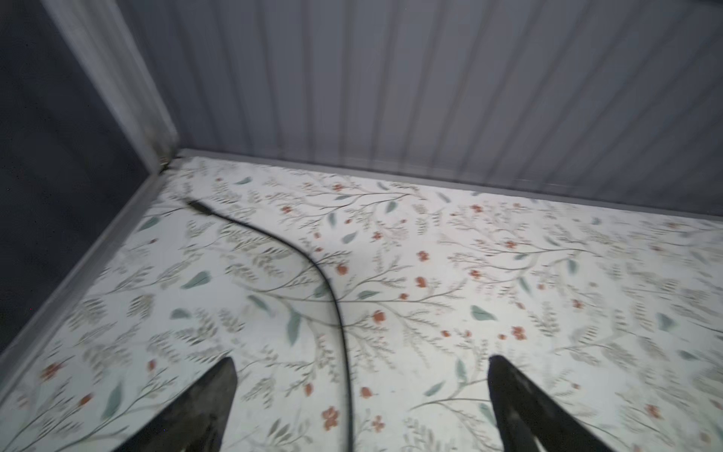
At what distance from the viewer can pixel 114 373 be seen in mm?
242

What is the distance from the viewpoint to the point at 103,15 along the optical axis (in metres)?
0.32

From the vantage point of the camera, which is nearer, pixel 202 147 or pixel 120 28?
pixel 120 28

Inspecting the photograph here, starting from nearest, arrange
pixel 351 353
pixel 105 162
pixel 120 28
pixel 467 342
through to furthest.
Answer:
pixel 351 353, pixel 467 342, pixel 120 28, pixel 105 162

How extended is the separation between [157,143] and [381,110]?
1.300ft

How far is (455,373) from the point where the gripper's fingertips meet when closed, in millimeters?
230

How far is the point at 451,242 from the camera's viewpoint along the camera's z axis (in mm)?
385

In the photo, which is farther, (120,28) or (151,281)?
(120,28)

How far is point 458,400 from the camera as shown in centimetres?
26.0

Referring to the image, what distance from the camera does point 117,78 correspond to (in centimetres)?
36.4

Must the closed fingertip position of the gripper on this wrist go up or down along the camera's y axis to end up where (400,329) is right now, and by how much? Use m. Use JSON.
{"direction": "down", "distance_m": 0.062}

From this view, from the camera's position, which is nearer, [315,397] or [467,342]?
[315,397]

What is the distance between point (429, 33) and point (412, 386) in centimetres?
39.6

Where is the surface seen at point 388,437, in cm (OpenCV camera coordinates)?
(2.5, 18.4, 23.6)

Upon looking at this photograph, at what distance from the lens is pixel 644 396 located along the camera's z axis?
281 millimetres

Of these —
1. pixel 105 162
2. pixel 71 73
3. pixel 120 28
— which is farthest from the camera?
pixel 105 162

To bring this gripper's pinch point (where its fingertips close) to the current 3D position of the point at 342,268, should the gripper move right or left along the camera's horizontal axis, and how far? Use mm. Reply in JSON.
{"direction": "left", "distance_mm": 24}

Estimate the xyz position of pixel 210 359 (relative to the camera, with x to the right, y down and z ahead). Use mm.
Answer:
(-154, 127, 258)

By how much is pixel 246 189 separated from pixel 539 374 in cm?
45.1

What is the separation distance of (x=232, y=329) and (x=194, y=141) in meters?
0.36

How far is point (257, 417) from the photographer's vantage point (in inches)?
9.22

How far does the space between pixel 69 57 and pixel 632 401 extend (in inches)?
29.89

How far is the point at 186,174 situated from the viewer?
0.41 meters

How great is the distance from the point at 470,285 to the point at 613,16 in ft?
1.16

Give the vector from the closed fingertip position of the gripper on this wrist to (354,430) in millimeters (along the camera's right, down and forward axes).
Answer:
(-6, 127, 142)

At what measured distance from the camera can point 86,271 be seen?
32.7cm

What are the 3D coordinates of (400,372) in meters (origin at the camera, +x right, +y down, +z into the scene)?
(0.042, 0.145, 0.270)
